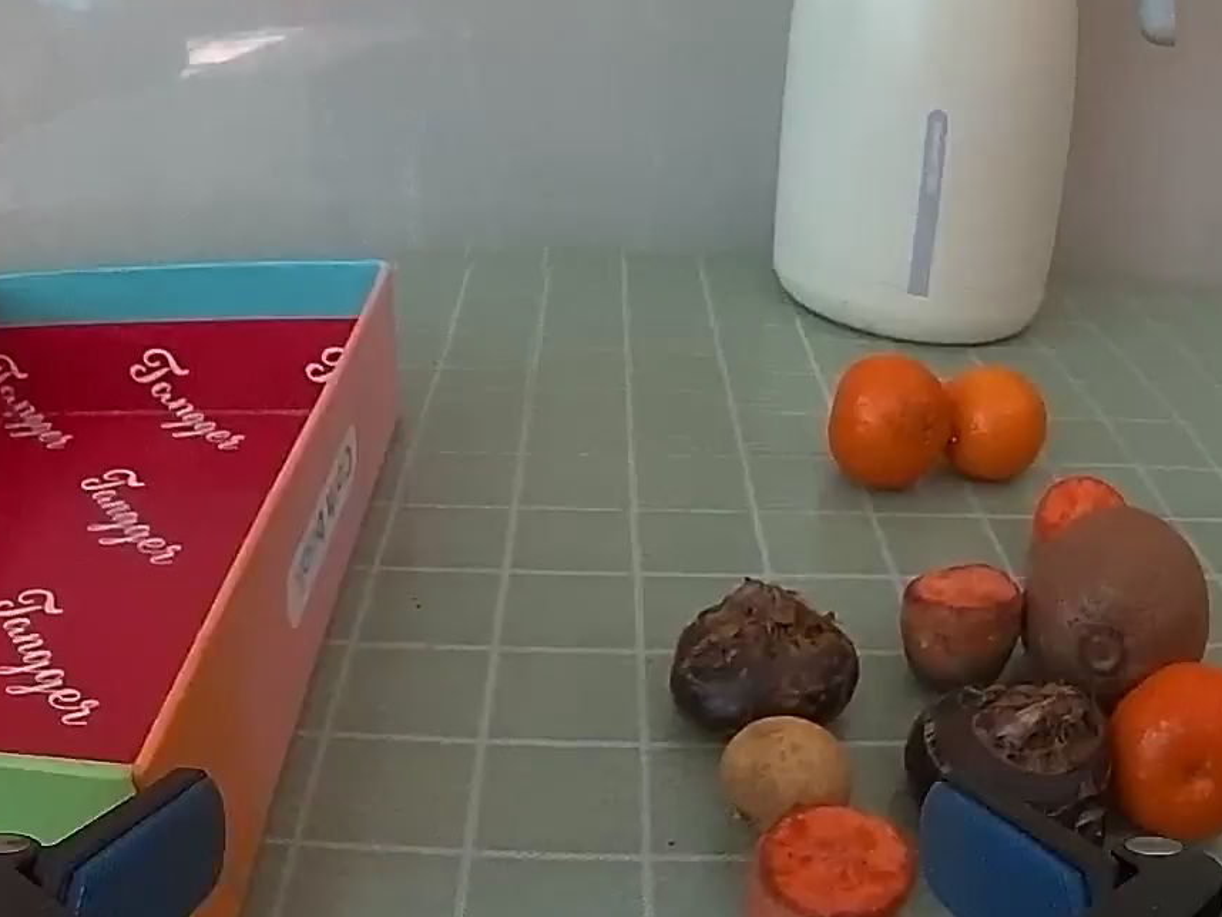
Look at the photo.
spatial distance the open cardboard box near (248, 679) to the kiwi near (1120, 603) (cm): 19.1
spatial distance the table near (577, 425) to the white jug near (919, 108) (cm): 18.5
the table observed depth (cm): 36.6
nearest to cam (the small tan fruit|the white jug): small tan fruit
